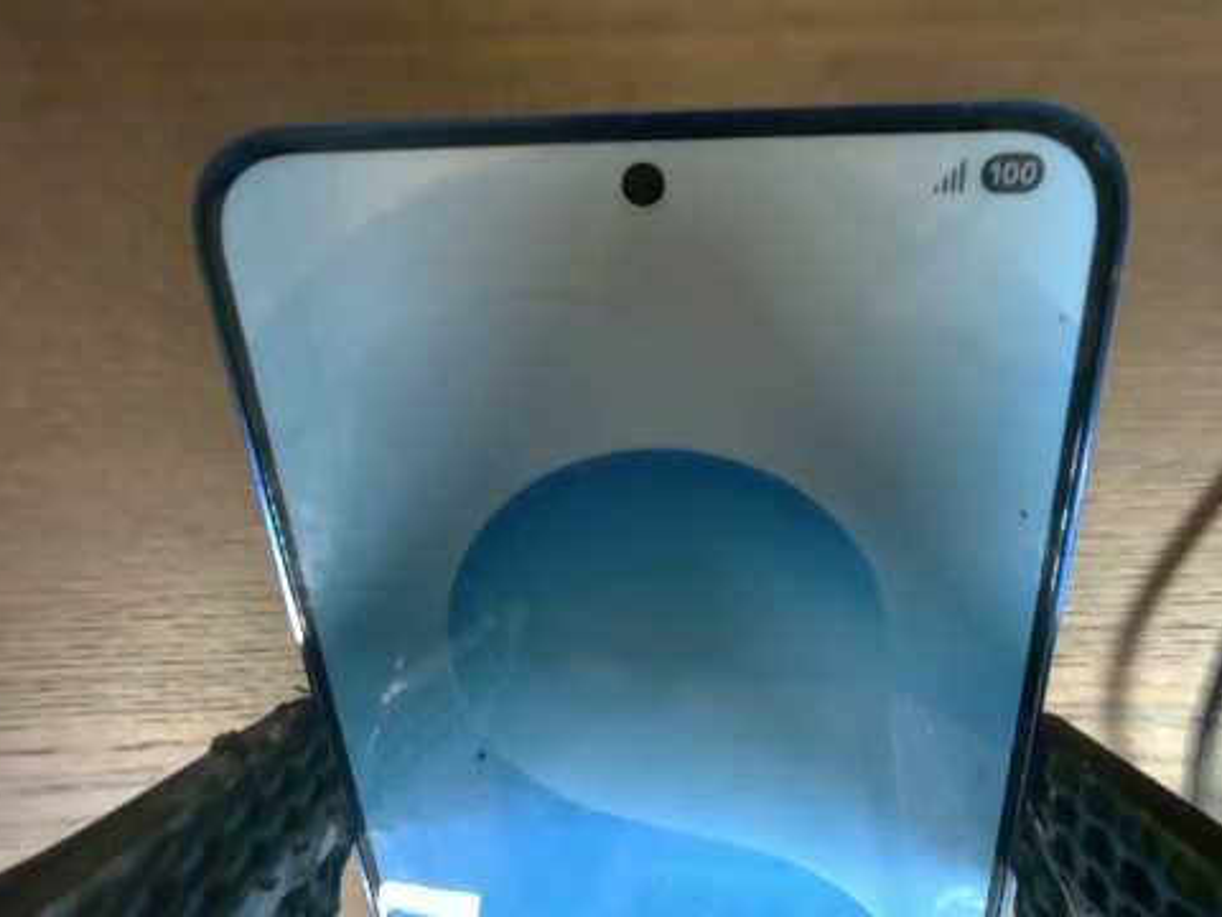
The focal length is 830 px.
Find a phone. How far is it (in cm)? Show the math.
Location: (668, 357)
Edge pixels: (266, 510), (1075, 510)
Size in pixels = 1075 - 266 = 809 px
Actual size ≈ 7.5 cm
Depth = focal length · actual size / size in pixels = 830 · 7.5 / 809 = 7.7 cm
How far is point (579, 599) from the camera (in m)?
0.08
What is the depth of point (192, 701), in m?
0.19
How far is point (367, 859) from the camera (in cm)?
9.5
